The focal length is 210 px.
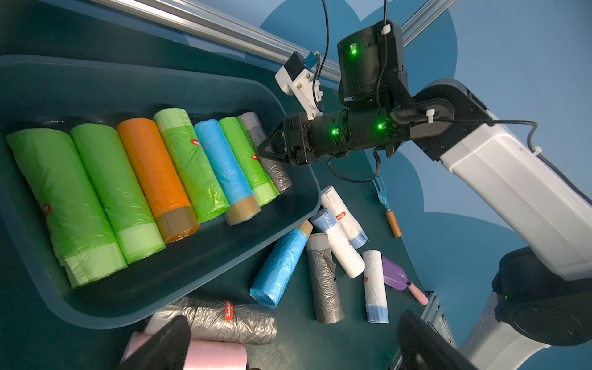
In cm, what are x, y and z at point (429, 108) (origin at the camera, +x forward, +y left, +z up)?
(20.4, -13.6, 8.3)

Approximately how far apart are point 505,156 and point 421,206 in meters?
0.489

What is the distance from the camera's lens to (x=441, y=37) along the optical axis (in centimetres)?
53.9

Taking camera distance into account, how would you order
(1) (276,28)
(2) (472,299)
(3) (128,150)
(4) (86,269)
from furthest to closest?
(2) (472,299)
(1) (276,28)
(3) (128,150)
(4) (86,269)

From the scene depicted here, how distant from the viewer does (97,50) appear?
0.929 feet

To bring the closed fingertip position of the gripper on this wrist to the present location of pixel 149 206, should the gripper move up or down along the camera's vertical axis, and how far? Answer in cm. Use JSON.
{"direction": "up", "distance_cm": 4.2}

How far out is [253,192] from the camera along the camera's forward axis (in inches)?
12.59

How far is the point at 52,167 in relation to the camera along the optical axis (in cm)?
19.4

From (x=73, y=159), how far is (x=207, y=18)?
0.907 ft

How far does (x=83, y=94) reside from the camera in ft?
0.753

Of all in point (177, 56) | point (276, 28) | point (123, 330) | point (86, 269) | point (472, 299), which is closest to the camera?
point (86, 269)

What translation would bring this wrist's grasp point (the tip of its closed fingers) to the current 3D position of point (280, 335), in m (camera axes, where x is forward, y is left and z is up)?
(0.227, 0.018, -0.150)

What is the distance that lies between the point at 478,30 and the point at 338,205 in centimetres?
52.2

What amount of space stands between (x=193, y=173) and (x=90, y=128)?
0.108 metres

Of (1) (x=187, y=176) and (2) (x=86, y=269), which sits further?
(1) (x=187, y=176)

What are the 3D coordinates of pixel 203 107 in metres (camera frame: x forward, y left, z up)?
(0.343, 0.148, 0.141)

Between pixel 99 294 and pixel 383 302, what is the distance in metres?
0.468

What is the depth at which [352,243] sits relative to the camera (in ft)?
1.501

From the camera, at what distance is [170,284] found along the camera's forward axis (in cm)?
23.6

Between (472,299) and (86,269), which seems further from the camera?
(472,299)

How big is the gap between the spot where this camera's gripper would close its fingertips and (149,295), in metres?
0.206

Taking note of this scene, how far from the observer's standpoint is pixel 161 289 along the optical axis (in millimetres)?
227

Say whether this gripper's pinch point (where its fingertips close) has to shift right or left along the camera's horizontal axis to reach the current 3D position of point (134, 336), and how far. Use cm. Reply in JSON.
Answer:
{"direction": "left", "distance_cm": 15.7}

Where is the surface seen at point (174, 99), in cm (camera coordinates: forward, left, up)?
(30.1, 17.2, 13.5)

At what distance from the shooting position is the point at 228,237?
314 millimetres

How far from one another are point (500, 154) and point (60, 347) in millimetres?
450

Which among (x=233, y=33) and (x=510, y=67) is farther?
(x=510, y=67)
